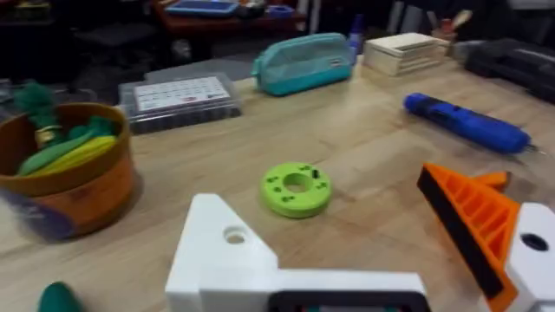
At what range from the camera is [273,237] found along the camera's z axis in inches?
14.10

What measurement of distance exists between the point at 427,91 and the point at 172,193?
57.7 cm

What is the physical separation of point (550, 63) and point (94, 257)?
0.910 m

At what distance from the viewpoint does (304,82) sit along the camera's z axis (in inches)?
25.83

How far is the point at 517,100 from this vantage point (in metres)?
0.672

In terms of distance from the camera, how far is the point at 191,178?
1.415 feet

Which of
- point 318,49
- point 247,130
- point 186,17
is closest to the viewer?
point 247,130

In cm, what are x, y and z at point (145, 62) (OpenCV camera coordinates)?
(-122.5, -90.9, 297.9)

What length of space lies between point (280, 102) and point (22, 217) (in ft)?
1.433

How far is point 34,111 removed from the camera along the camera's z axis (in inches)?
13.72

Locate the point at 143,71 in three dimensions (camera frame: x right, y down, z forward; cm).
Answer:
(-117.2, -78.2, 281.4)

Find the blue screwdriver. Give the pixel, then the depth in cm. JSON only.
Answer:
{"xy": [469, 121], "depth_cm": 52.2}

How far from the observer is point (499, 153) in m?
0.511

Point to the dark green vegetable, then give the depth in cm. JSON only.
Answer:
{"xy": [56, 297], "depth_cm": 26.4}

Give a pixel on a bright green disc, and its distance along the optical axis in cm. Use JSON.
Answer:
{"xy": [296, 188], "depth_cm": 42.2}

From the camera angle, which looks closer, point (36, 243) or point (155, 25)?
point (36, 243)

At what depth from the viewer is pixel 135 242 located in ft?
1.130

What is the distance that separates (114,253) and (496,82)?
852mm

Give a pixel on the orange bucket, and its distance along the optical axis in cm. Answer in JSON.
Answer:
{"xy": [78, 199], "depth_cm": 31.2}

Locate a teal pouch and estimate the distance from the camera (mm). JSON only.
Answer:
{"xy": [303, 63], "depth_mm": 649}

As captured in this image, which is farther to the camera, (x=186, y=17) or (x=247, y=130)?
(x=186, y=17)

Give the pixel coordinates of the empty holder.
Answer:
(220, 251)

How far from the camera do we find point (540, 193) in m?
0.438
